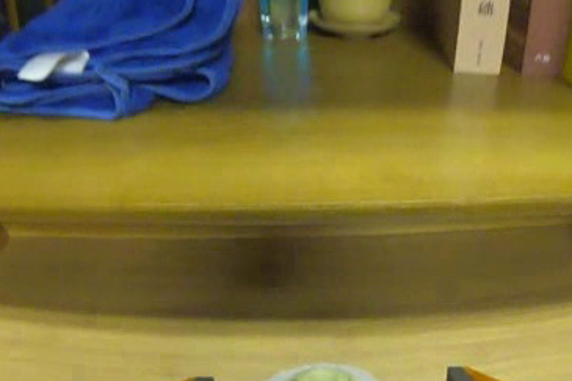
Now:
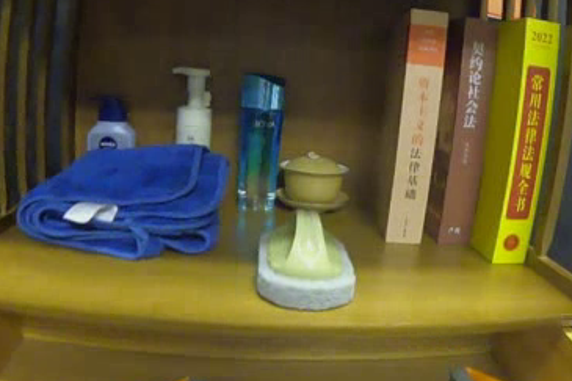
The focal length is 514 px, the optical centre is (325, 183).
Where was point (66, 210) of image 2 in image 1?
[22, 67]
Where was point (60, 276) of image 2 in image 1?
[21, 162]
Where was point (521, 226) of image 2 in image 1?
out of view
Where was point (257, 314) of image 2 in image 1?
[282, 191]
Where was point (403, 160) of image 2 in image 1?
out of view
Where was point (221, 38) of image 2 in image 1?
out of view
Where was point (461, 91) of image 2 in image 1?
out of view
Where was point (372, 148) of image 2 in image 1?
out of view
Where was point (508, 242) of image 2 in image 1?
out of view
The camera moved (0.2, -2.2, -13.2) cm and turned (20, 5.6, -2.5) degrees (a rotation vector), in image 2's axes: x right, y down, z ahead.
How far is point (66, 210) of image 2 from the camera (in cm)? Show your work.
In image 1: (22, 67)
Lens distortion: too large to triangulate
Depth ≈ 42.1 cm
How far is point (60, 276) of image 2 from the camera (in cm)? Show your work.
In image 1: (21, 162)
Lens distortion: too large to triangulate
Depth ≈ 37.9 cm
